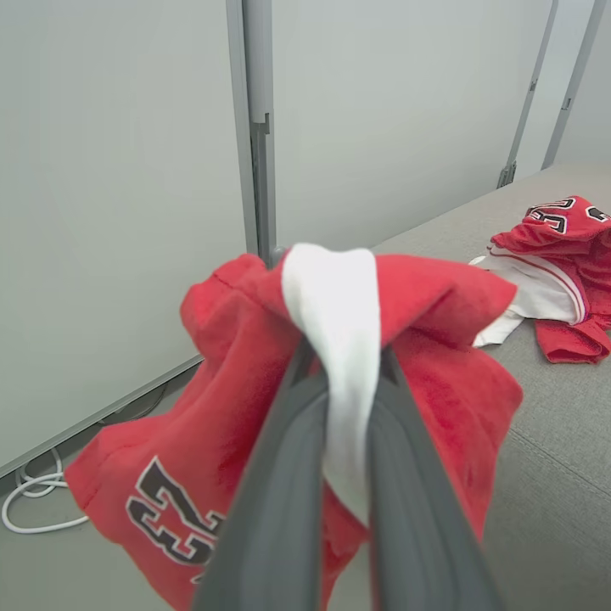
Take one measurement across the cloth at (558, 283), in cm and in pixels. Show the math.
Physical size: about 17.3 cm
Endpoints: (555, 202), (561, 361)
Apparent size = sqrt((561 - 555)^2 + (361 - 202)^2) = 159 px
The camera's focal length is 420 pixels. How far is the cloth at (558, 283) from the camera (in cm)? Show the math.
Depth = focal length * physical size / apparent size = 420 * 17.3 / 159 = 45.7 cm
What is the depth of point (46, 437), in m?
0.635
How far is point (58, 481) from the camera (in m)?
0.652
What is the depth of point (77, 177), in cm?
51.8
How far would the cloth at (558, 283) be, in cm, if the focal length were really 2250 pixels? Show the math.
Depth = focal length * physical size / apparent size = 2250 * 17.3 / 159 = 244.8 cm
